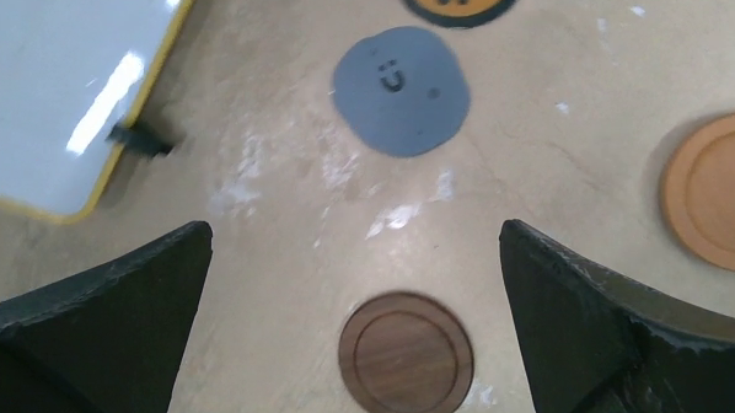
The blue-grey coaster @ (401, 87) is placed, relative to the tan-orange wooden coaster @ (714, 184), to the left in this shot.
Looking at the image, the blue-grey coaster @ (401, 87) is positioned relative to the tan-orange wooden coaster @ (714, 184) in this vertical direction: up.
